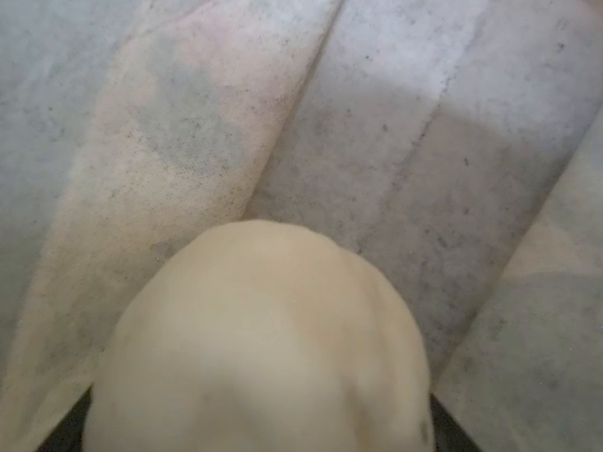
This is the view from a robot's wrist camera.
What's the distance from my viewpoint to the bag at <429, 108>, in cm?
14.5
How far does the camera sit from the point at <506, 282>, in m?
0.148
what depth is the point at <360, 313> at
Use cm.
7.7
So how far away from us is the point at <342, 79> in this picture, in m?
0.144
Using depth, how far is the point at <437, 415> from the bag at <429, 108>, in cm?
10.1
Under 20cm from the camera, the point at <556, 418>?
yes
